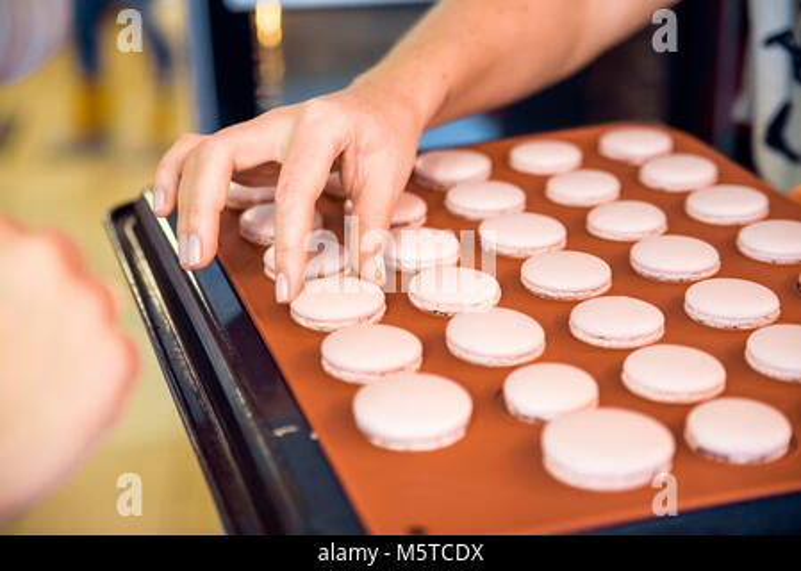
**I need to know if pixel [111, 302] is closer than 200 centimetres to the camera.**
Yes.

**How far back from the lens is the pink macaron shell at [607, 448], in centimeters? Round it. Write numbers in words.**
Forty-eight centimetres.

**Find how much deeper pixel [714, 261] is than pixel [678, 414] in this image. Measure in centimeters. Round it. Write numbers in words.**
Nine centimetres.

**Depth reading at pixel [293, 266], in centimeters? Round it. Write numbers in words.**
Fifty-seven centimetres.

**Please determine how far apart pixel [714, 261] and the pink macaron shell at [607, 448] are. Measure in centimeters. Round it. Write numbers in words.**
Sixteen centimetres.

